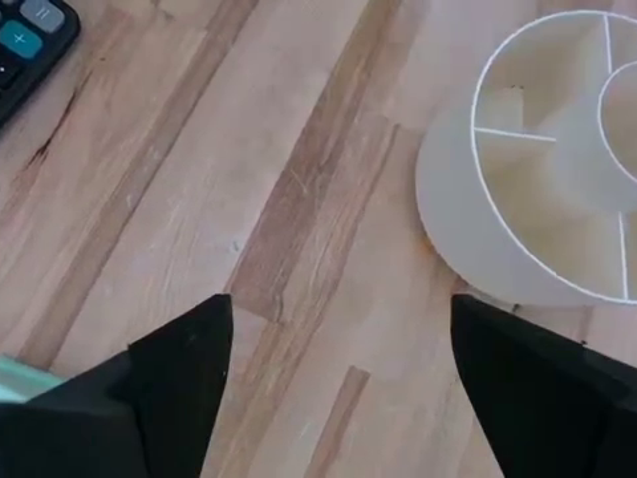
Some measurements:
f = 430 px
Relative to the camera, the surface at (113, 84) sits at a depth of 27 cm.
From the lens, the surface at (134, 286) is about 25 cm away.
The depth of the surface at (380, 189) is 29 cm.
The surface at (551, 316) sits 29 cm from the camera.
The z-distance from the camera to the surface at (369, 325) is 27 cm.
